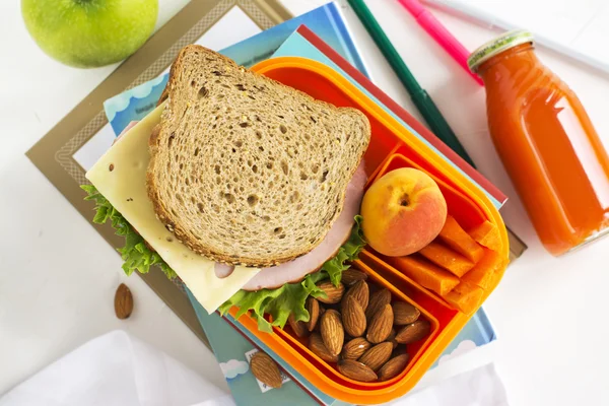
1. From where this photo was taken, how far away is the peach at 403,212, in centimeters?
38.6 cm.
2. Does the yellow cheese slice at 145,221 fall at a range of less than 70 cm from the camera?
Yes.
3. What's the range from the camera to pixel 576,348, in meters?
0.477 m.
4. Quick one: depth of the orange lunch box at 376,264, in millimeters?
425 mm.
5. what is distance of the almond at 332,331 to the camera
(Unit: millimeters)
410 mm.
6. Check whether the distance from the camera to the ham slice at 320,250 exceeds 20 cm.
Yes.
